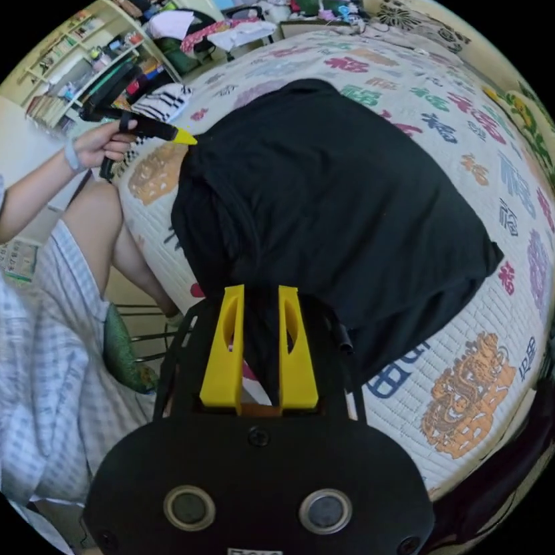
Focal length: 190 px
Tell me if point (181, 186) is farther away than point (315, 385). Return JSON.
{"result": true}
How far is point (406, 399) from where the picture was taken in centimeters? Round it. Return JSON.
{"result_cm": 14}
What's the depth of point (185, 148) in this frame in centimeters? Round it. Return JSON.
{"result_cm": 29}
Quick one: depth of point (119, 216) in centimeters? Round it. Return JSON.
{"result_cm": 30}
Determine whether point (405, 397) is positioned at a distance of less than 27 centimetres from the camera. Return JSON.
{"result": true}
